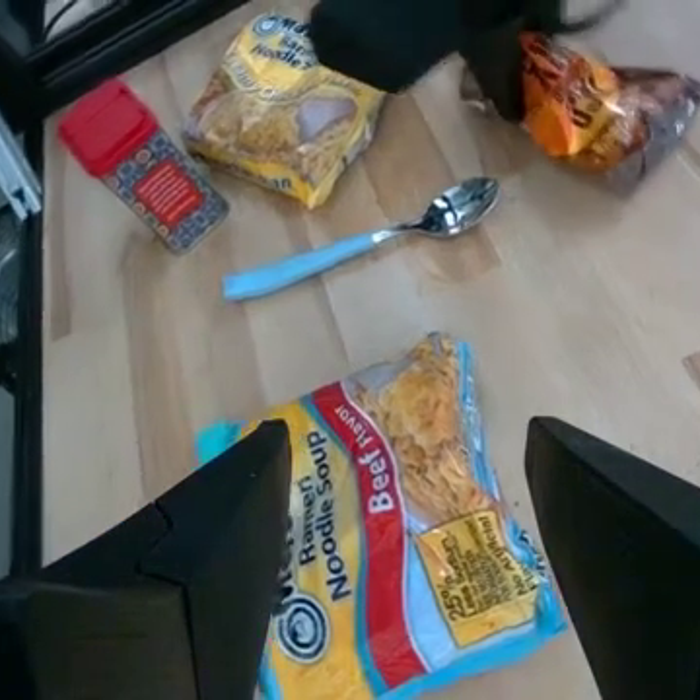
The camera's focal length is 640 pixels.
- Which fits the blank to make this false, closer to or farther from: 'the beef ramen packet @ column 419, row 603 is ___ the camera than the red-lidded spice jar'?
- farther from
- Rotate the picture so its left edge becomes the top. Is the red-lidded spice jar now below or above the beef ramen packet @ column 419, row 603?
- above
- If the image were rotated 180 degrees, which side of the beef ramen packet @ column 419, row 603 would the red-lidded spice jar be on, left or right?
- right
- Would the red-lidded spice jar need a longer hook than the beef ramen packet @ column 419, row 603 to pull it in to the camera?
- yes
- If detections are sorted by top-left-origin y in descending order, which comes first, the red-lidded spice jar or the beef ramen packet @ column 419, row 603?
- the beef ramen packet
